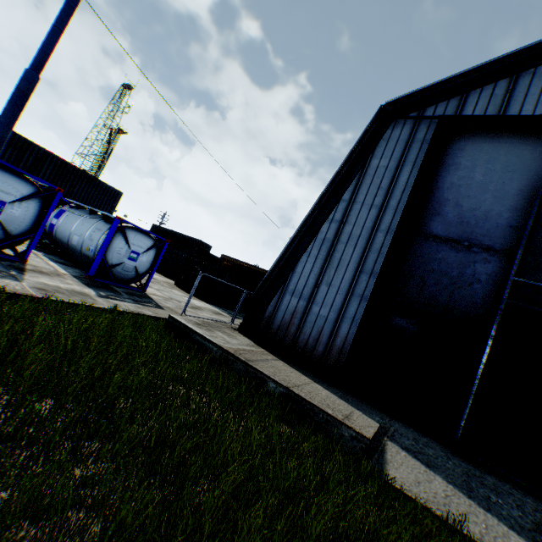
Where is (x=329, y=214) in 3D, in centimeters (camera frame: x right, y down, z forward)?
(244, -233, 1122)

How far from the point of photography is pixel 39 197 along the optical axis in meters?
9.83

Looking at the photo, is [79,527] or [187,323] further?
[187,323]

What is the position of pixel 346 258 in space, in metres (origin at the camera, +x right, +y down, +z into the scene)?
(2.91, -0.47, 10.41)

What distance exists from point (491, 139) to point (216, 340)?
1185 cm

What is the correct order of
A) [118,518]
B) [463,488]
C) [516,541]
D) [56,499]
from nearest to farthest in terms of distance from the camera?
[118,518], [56,499], [516,541], [463,488]

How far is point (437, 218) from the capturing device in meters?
9.79

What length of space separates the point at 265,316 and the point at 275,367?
11.1 feet

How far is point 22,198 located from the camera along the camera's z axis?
935 centimetres

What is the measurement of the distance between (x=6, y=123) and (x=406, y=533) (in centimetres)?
1086

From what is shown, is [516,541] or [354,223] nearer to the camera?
[516,541]

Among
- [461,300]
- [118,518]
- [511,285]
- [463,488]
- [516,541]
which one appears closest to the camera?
[118,518]

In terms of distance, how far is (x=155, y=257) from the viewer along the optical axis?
1439 centimetres

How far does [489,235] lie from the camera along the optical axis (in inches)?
351

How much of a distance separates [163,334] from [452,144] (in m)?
12.4

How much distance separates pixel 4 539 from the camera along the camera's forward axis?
75.0 inches

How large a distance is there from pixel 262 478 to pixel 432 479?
435 centimetres

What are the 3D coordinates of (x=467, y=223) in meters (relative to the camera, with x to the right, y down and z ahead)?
(6.76, -1.64, 9.30)

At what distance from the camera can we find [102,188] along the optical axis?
24.2 metres

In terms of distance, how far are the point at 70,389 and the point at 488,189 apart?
1238 cm

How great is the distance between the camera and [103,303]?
898 cm

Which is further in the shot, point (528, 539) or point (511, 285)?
point (511, 285)

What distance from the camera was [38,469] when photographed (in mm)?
2576
